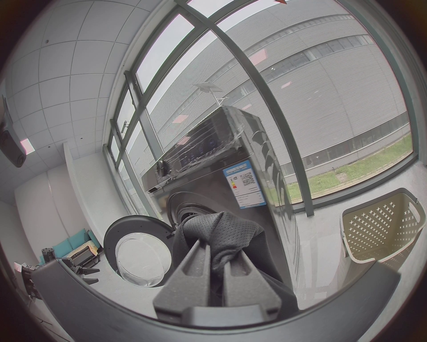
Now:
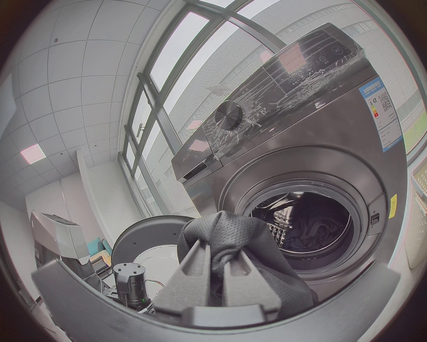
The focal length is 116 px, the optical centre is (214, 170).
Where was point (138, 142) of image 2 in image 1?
[122, 137]
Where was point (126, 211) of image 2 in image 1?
[110, 202]
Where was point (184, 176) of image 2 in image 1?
[148, 190]
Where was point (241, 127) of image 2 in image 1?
[167, 177]
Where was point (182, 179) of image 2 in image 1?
[147, 191]
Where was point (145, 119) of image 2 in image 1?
[129, 117]
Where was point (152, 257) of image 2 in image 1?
[128, 239]
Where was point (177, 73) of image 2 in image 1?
[159, 78]
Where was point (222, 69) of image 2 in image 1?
[198, 82]
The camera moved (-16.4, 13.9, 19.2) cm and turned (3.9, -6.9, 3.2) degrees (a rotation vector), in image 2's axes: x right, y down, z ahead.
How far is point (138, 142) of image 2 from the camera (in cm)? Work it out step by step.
Match in image 1: (122, 137)
Lens distortion: too large to triangulate
Depth by eye ≈ 235.1 cm
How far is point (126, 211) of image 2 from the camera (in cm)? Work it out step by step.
Match in image 1: (110, 202)
Lens distortion: too large to triangulate
Depth by eye ≈ 284.6 cm
